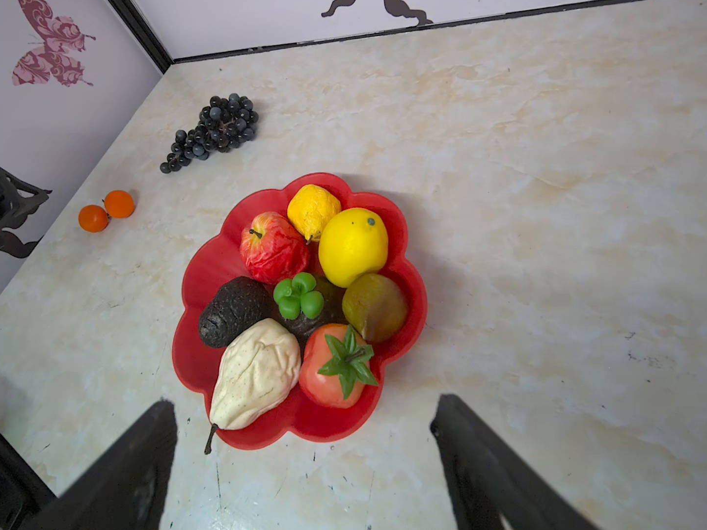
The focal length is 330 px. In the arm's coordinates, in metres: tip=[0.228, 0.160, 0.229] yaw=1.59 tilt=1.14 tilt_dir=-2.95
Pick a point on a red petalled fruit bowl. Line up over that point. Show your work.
Red petalled fruit bowl: pixel (322, 424)
Spot straight below the gripper: (408, 469)
Offset right in the image ≈ -0.055 m
Offset up in the image ≈ 0.025 m
Image right, in the arm's axes = (cos(yaw), sin(yaw)) = (cos(1.59), sin(1.59)) = (-0.019, 1.000)
Image up, in the arm's axes = (-sin(yaw), cos(yaw)) = (-1.000, -0.019)
Move = offset right · image right + offset up · image up = -0.055 · (-0.019, 1.000) + 0.025 · (-1.000, -0.019) = (-0.024, -0.055) m
Goal = tip + move = (0.228, 0.160) + (-0.024, -0.055) = (0.204, 0.105) m
Distance to move = √((-0.024)² + (-0.055)²) = 0.060 m
Already lined up (within 0.02 m)? 0.060 ≥ 0.02, so no
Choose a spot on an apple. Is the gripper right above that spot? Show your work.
Apple: pixel (273, 250)
Spot straight below the gripper: (408, 469)
Offset right in the image ≈ -0.092 m
Offset up in the image ≈ 0.165 m
Image right, in the arm's axes = (cos(yaw), sin(yaw)) = (cos(1.59), sin(1.59)) = (-0.019, 1.000)
Image up, in the arm's axes = (-sin(yaw), cos(yaw)) = (-1.000, -0.019)
Move = offset right · image right + offset up · image up = -0.092 · (-0.019, 1.000) + 0.165 · (-1.000, -0.019) = (-0.163, -0.095) m
Goal = tip + move = (0.228, 0.160) + (-0.163, -0.095) = (0.065, 0.065) m
Distance to move = √((-0.163)² + (-0.095)²) = 0.189 m
Lined up (within 0.02 m)? 0.189 ≥ 0.02, so no
